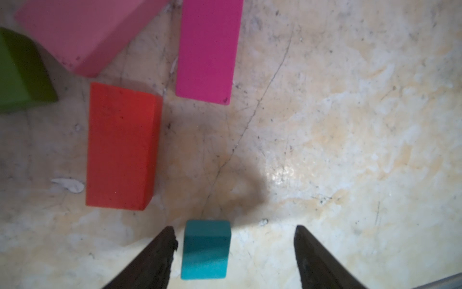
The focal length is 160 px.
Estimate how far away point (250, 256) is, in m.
0.126
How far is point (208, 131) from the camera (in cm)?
10.3
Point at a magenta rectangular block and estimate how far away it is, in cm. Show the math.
Pixel: (207, 50)
Opposite edges: (179, 46), (236, 52)
Size in the image = sqrt((236 - 179)**2 + (52 - 46)**2) = 57 px
Actual size ~ 2.8 cm
Distance from the camera = focal length * actual size / size in the image = 160 * 2.8 / 57 = 7.9 cm
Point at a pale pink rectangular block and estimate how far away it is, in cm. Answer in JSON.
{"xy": [82, 32], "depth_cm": 7.1}
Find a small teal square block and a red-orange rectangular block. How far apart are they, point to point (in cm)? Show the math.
Small teal square block: at (205, 250), depth ~ 10.1 cm
Red-orange rectangular block: at (123, 147), depth ~ 8.2 cm
Gap in the image plane ~ 7.2 cm
Depth gap = 10.1 - 8.2 = 1.9 cm
Distance = sqrt(gap in the image plane**2 + depth gap**2) = sqrt(7.2**2 + 1.9**2) = 7.4 cm
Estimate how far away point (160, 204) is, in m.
0.106
